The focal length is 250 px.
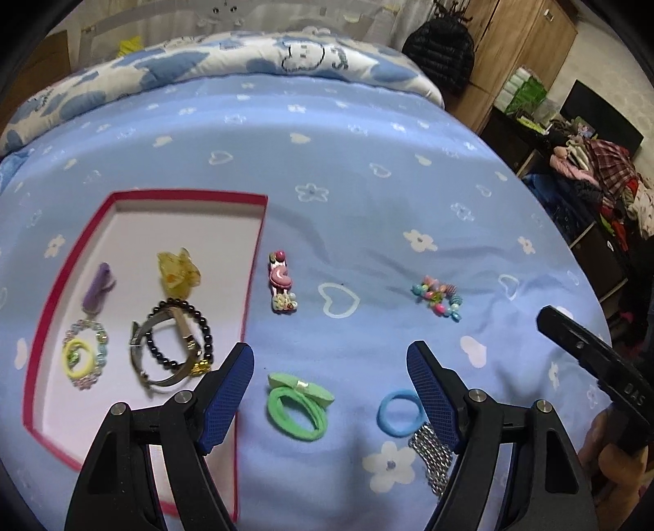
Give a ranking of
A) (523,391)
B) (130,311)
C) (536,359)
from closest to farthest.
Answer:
(130,311) < (523,391) < (536,359)

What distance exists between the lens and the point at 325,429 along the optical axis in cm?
15.5

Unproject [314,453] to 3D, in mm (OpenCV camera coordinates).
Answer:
(-11, 120, 145)

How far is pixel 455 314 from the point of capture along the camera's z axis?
23.7cm

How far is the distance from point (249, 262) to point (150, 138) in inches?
14.25

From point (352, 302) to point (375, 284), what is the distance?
3.3cm

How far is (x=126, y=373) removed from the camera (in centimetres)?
14.2

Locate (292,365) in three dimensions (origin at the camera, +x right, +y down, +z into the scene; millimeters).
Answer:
(-28, 65, 183)

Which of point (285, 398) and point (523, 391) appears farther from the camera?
point (523, 391)

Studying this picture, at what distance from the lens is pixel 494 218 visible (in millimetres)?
375

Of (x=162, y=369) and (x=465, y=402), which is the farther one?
(x=162, y=369)

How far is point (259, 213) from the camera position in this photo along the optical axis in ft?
0.84

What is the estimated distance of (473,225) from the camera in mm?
347

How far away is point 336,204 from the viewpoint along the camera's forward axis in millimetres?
299

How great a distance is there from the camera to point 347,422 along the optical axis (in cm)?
16.2

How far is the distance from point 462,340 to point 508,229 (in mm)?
284

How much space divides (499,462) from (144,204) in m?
0.46

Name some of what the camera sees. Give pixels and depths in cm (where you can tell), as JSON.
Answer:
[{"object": "silver chain", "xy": [433, 458]}, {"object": "pink hair clip", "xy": [281, 282], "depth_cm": 21.4}, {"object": "blue hair tie", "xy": [401, 413]}, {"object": "rolled cloud-print quilt", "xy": [245, 61]}, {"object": "red-rimmed box", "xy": [249, 262], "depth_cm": 22.8}, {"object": "black bead bracelet", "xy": [180, 335]}]
